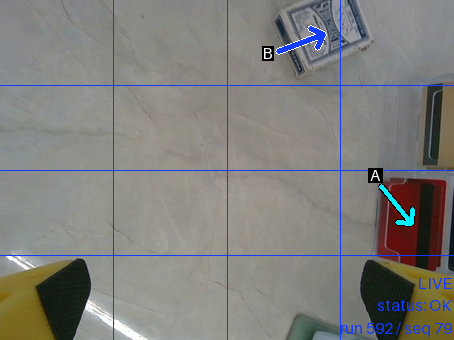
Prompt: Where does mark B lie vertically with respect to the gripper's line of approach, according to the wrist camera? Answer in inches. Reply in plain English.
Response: Mark B is 2.9 inches up.

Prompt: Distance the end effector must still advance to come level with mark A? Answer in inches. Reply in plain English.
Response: 6.5 inches.

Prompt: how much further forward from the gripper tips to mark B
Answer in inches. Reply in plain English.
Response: 9.3 inches in the pointing direction.

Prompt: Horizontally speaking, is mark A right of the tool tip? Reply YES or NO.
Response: YES

